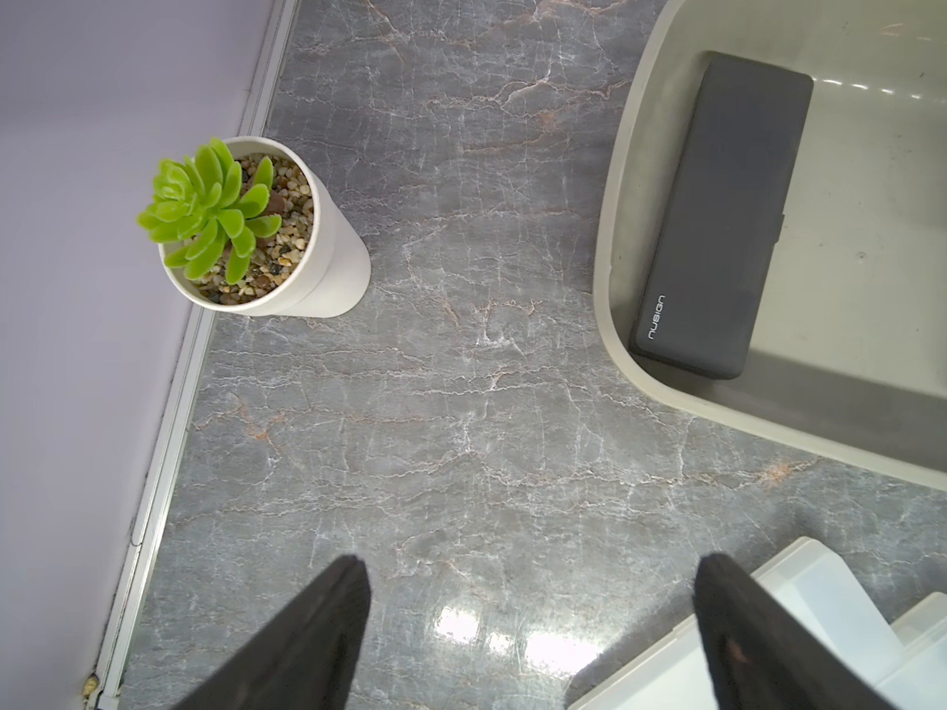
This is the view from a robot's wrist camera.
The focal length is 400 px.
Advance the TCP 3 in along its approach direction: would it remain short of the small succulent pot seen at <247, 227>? yes
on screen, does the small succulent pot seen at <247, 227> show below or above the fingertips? above
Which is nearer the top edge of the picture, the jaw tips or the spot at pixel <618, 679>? the jaw tips
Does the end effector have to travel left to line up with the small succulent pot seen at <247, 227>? yes
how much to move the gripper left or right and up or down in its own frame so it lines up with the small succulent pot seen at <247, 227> left 5.5 in, then up 1.9 in
